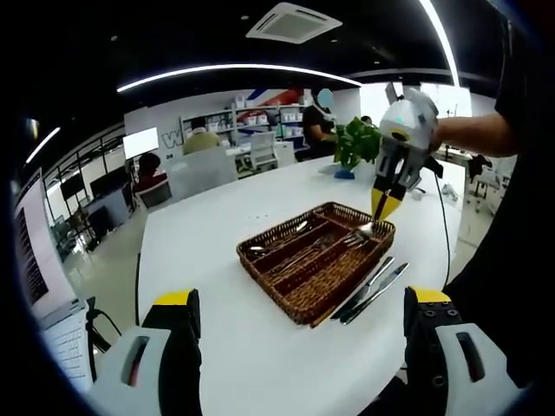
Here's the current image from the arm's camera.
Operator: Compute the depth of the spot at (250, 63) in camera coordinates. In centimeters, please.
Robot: I'd estimate 313 cm.
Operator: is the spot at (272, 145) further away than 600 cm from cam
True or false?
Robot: false
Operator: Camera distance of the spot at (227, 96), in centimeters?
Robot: Looks like 438 cm.
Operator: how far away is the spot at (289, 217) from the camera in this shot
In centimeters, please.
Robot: Roughly 65 cm from the viewpoint.
